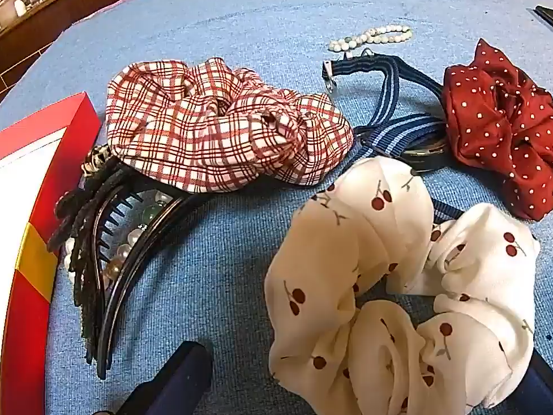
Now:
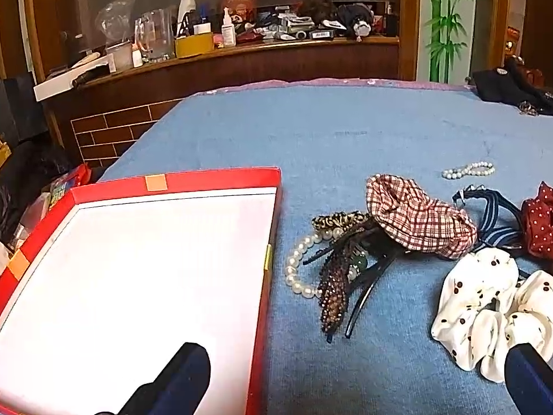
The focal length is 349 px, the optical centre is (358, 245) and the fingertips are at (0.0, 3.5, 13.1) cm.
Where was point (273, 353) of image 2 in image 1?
[50, 386]
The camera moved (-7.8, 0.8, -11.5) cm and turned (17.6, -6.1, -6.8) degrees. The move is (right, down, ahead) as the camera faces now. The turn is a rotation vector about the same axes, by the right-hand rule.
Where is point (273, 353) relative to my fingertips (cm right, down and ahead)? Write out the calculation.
Match in image 1: (50, 386)
Lens distortion: too large to triangulate
Estimated depth ≈ 20.3 cm
Right of the camera ≈ -5.3 cm
Down from the camera ≈ 6.6 cm
Offset = (right, down, depth) - fingertips = (-5.3, 6.6, 20.3) - (0.0, 3.5, 13.1) = (-5.3, 3.1, 7.2) cm
If I closed now, would that point be between the fingertips? no
